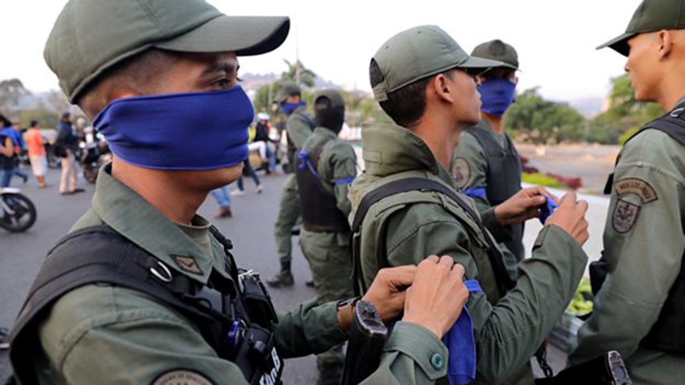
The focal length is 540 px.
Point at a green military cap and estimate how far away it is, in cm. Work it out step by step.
Pixel: (421, 58)
Opposite edges: (379, 66), (501, 62)
Size in the image = sqrt((501 - 379)**2 + (66 - 62)**2) = 122 px
Physical size ~ 24.9 cm
Distance from the camera = focal length * physical size / size in the image = 540 * 24.9 / 122 = 110.2 cm
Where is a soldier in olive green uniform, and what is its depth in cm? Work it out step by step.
Pixel: (493, 146)
Opposite edges: (490, 41), (511, 271)
Size in the image = sqrt((511 - 490)**2 + (271 - 41)**2) = 231 px
Physical size ~ 72.3 cm
Distance from the camera = focal length * physical size / size in the image = 540 * 72.3 / 231 = 169.0 cm
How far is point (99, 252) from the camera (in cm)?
69.9
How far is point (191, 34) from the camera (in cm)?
77.9
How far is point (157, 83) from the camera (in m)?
0.781
